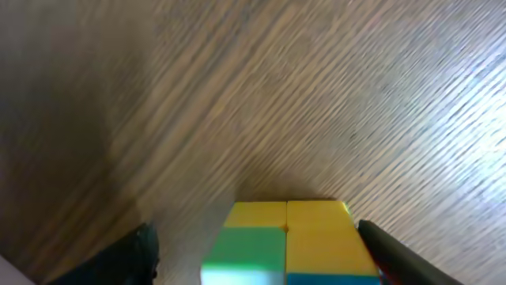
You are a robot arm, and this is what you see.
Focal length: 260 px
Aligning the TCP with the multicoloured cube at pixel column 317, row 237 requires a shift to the right.
